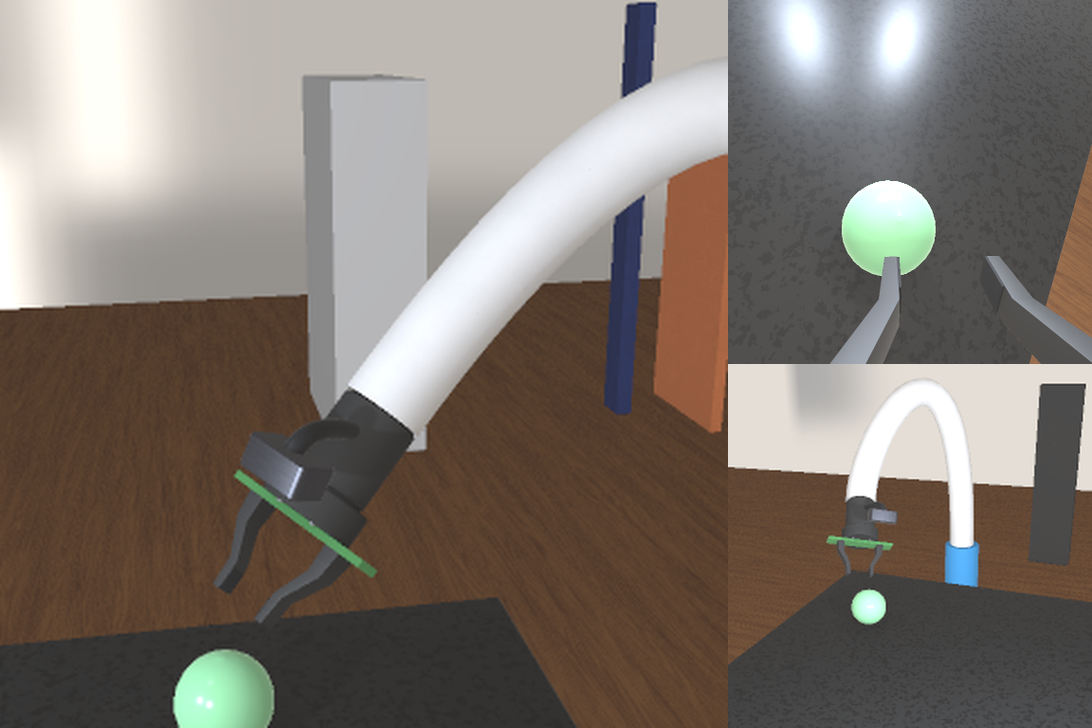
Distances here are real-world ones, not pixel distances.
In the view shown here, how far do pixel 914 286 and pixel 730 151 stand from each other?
0.191 m

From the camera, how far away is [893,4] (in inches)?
11.68

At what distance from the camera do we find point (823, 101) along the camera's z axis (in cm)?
21.5

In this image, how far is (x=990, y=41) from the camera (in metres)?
0.329

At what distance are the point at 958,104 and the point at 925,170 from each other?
0.099 meters

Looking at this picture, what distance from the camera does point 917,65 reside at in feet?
0.888

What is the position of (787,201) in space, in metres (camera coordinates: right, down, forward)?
(-0.102, 0.016, 0.174)

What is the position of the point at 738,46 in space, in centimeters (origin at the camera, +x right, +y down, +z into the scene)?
(-17.4, -13.7, 20.6)

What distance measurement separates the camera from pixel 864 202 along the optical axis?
136 millimetres

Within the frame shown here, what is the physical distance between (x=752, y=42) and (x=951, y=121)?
227mm

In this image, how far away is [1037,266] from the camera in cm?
22.6

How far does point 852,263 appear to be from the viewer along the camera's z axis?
0.174 metres

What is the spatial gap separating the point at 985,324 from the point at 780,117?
0.257 meters

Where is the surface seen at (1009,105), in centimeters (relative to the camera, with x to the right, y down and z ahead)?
(12.2, -9.5, 29.3)

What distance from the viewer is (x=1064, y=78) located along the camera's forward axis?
0.347 m

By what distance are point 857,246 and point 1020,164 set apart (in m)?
0.213

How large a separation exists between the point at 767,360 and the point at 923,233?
13.5 cm

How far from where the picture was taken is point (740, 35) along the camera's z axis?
0.693 ft
